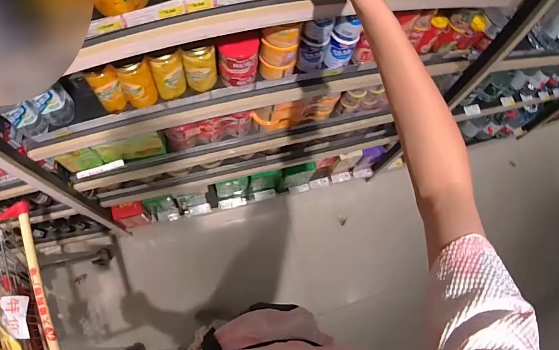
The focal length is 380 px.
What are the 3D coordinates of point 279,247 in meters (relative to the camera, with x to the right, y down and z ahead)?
(0.006, 0.341, 1.779)

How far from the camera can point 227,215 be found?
5.668 feet

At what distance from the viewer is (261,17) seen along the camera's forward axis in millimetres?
550

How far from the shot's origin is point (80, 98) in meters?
0.804

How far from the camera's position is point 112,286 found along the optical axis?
1572 millimetres

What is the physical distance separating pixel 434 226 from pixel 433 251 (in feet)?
0.093

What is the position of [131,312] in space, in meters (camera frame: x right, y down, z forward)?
(-0.659, 0.644, 1.557)

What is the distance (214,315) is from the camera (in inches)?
65.31

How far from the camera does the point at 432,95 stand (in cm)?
42.4

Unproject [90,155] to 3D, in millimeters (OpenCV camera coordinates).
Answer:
(-520, -56, 953)

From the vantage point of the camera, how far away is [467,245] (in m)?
0.341

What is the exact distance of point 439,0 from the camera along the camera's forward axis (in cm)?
67.9

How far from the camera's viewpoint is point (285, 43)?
0.716 m
